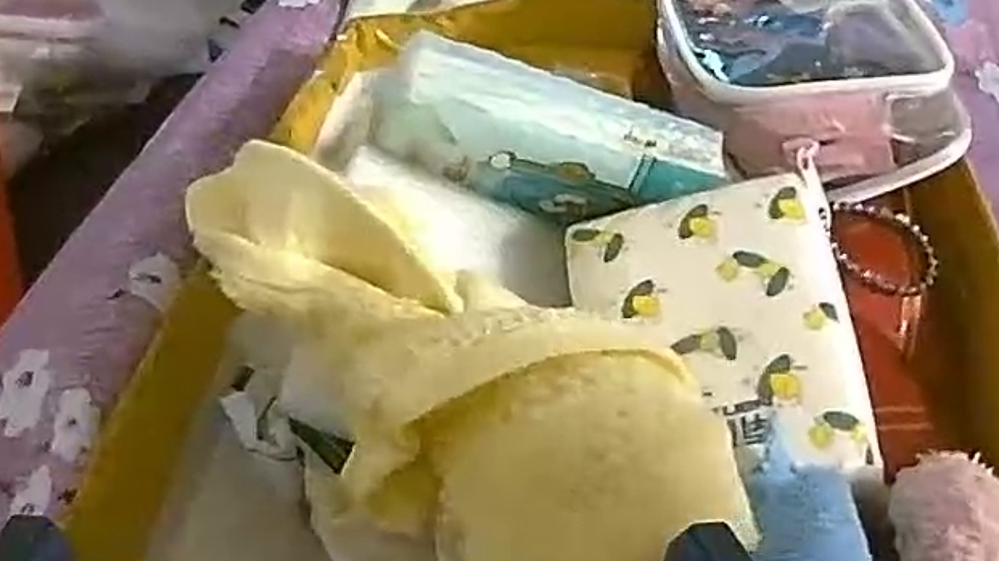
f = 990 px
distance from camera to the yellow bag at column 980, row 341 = 188mm.
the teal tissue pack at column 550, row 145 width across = 30mm.
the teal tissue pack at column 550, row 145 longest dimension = 72mm.
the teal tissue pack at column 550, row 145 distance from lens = 205mm.
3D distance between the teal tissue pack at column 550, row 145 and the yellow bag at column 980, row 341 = 106mm.
